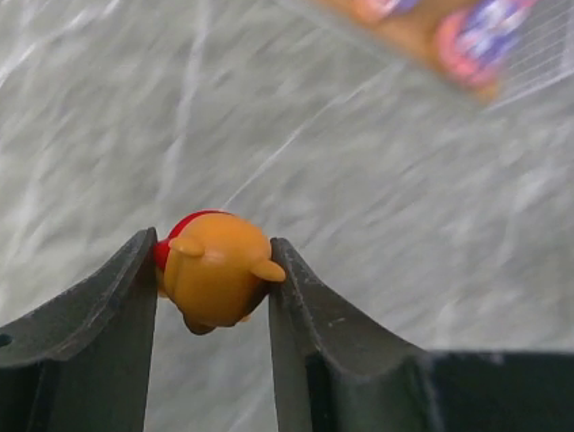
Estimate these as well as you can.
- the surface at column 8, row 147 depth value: 29 cm
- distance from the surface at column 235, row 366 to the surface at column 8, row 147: 19 cm
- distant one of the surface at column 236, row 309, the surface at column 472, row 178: The surface at column 472, row 178
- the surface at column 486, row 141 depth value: 45 cm
